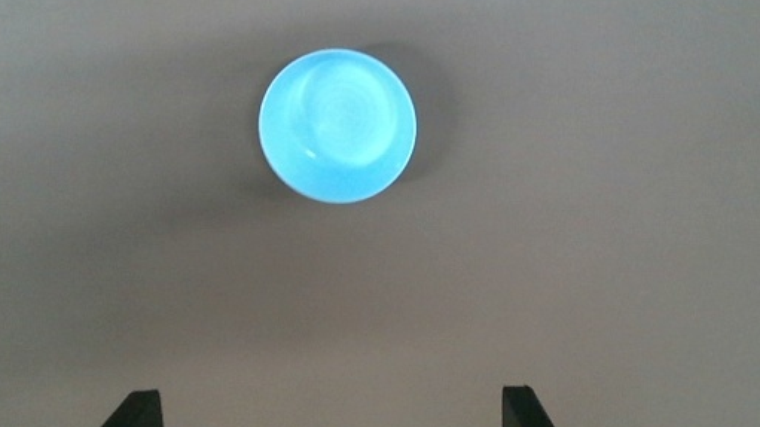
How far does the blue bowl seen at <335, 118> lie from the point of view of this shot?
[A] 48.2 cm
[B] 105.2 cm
[A] 48.2 cm
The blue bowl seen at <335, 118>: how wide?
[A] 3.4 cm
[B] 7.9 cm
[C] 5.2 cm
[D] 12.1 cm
[D] 12.1 cm
